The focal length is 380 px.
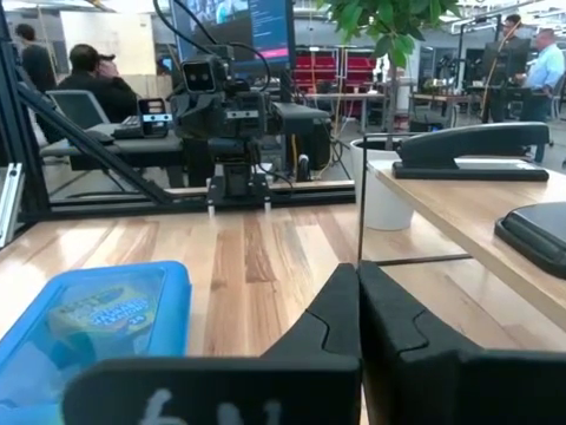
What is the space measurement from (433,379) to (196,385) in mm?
31

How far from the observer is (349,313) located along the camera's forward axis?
0.073m

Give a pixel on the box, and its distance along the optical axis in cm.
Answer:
[87, 325], 35.1 cm

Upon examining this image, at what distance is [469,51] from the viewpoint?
3.739m

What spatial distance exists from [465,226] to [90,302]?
338 mm

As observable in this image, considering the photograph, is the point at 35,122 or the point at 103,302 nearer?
the point at 103,302

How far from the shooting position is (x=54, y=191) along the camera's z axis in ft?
2.841

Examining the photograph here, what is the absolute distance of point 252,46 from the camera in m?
1.088

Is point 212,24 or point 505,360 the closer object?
point 505,360

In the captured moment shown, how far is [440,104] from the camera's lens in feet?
12.433

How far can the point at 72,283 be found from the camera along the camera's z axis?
1.294 feet

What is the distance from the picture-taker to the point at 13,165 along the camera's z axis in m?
0.712

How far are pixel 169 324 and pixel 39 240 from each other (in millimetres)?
435

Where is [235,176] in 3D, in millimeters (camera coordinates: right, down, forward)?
(-91, -69, 757)

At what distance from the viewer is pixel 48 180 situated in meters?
0.946

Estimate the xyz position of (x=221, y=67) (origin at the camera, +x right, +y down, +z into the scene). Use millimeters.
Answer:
(-90, -213, 579)

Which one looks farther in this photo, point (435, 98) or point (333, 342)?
point (435, 98)

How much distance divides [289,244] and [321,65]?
3256 millimetres
